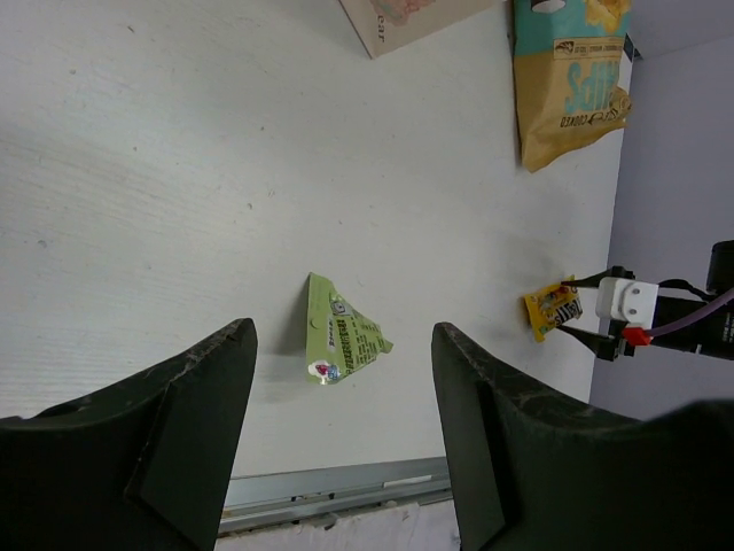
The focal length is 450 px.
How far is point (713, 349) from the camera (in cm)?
44.9
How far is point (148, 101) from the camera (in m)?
0.265
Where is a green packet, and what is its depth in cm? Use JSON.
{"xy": [345, 341], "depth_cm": 33.5}
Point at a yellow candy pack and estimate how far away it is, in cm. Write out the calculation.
Pixel: (554, 304)
Endpoints: (547, 288), (559, 325)
Apparent size = √((559 - 547)² + (325 - 288)²) = 39 px
Real size ≈ 5.1 cm
Distance = focal length · real size / apparent size = 450 · 5.1 / 39 = 58.8 cm
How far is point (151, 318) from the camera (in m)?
0.273
